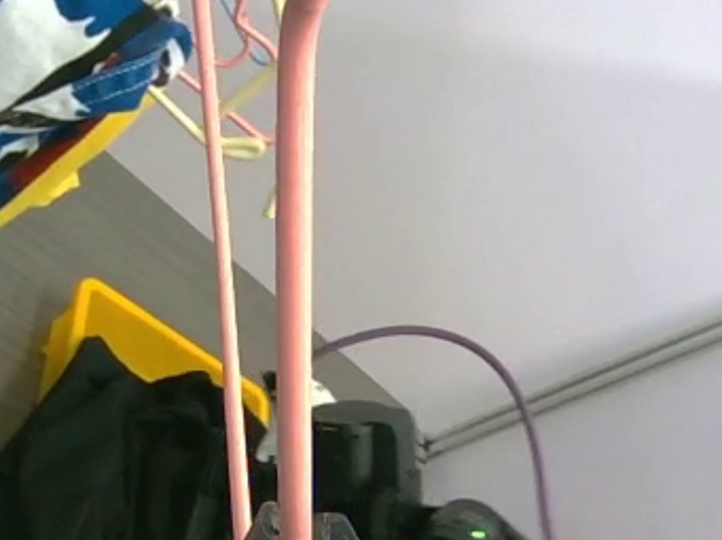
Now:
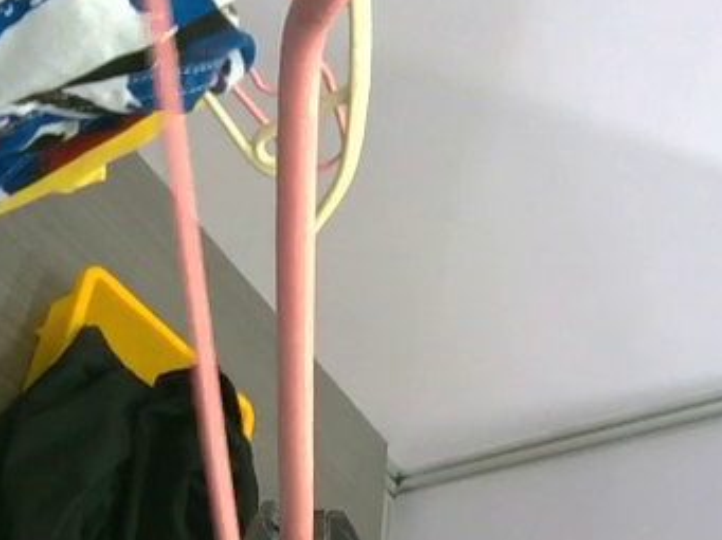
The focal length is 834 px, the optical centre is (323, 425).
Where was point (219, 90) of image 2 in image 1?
[162, 81]
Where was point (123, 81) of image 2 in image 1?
[68, 90]
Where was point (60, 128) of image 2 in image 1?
[21, 145]
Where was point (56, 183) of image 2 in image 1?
[31, 198]
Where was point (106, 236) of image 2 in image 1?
[94, 245]
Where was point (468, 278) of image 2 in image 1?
[463, 235]
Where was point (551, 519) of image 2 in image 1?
[582, 462]
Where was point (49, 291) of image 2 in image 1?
[48, 308]
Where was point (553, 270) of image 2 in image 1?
[546, 213]
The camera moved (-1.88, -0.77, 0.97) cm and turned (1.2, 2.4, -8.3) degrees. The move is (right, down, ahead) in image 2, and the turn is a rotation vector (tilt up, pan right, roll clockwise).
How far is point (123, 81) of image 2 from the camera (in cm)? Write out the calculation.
In image 1: (68, 90)
Lens distortion: small
Corrected for the turn = (68, 90) rotated by (-1.2, -2.4, 8.3) degrees = (82, 70)
Disparity in x = 82 - 123 = -41 px
Pixels from centre = 82 - 323 = -241 px
Depth = (focal length * move right - pixels from centre * move ahead) / disparity = (834 * (-1.88) - (-241) * 0.97) / (-41) = (-1567.92 - (-233.77)) / (-41) = -1334.15 / (-41) = 32.5 cm
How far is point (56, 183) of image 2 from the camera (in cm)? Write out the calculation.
In image 1: (31, 198)
Lens distortion: small
Corrected for the turn = (31, 198) rotated by (-1.2, -2.4, 8.3) degrees = (28, 171)
Disparity in x = 28 - 56 = -28 px
Pixels from centre = 28 - 323 = -295 px
Depth = (focal length * move right - pixels from centre * move ahead) / disparity = (834 * (-1.88) - (-295) * 0.97) / (-28) = (-1567.92 - (-286.15)) / (-28) = -1281.77 / (-28) = 45.8 cm
